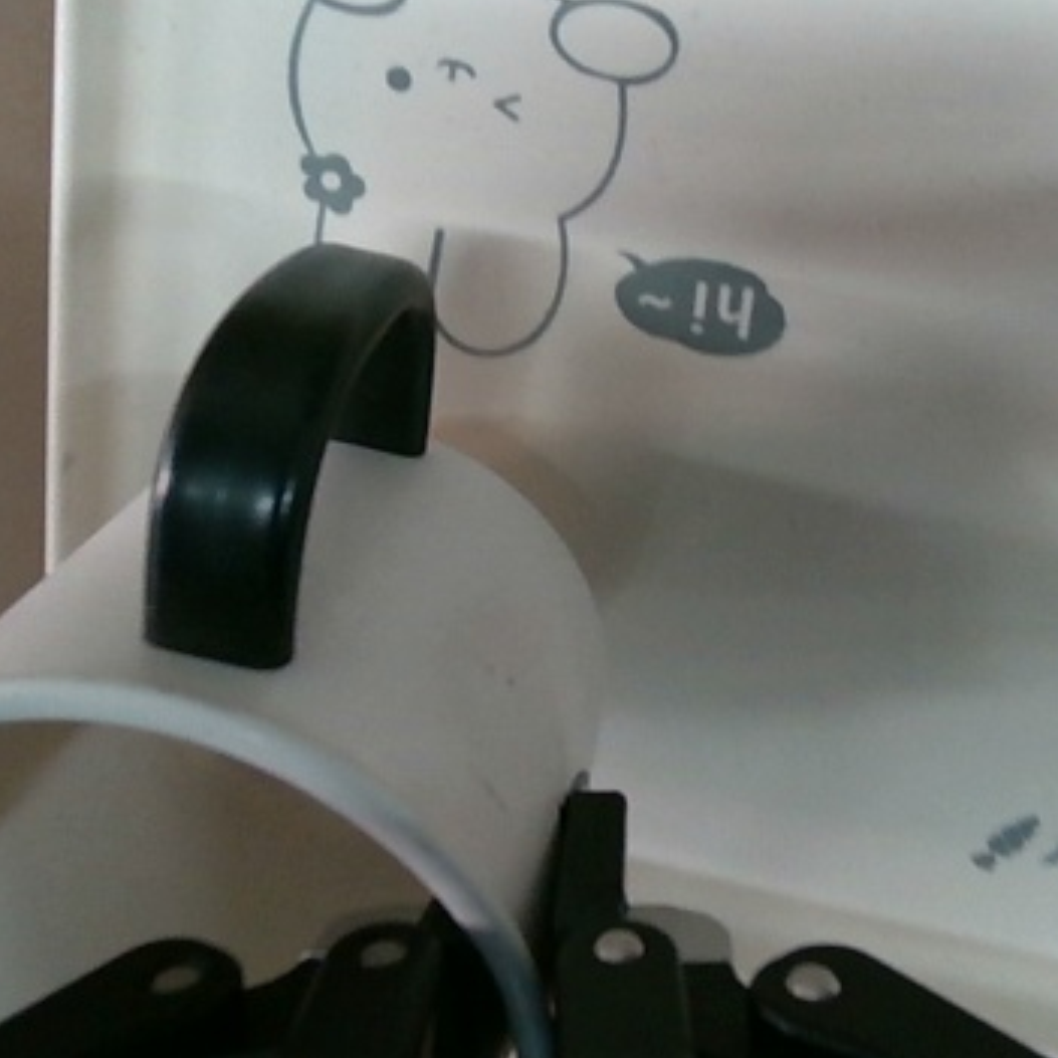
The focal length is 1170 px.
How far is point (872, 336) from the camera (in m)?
0.19
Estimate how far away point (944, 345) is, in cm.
19.3
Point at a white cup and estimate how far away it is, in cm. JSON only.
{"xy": [408, 619], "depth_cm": 14.2}
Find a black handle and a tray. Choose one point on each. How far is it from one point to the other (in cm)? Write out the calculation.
Black handle: at (287, 465), depth ≈ 11.7 cm
Tray: at (947, 134), depth ≈ 17.8 cm
Difference in the image plane ≈ 9.6 cm
Depth difference = 17.8 - 11.7 = 6.1 cm
Straight-line distance = √(difference in the image plane² + depth difference²) = √(9.6² + 6.1²) = 11.4 cm
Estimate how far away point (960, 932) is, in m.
0.25
